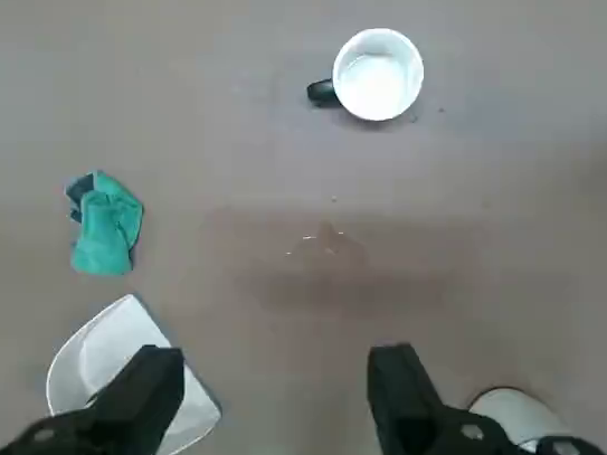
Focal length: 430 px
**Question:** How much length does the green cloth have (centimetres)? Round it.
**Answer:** 12 cm

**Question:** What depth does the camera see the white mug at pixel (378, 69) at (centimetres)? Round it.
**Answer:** 52 cm

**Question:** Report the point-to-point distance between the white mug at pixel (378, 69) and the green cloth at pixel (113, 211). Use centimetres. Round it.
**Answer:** 38 cm

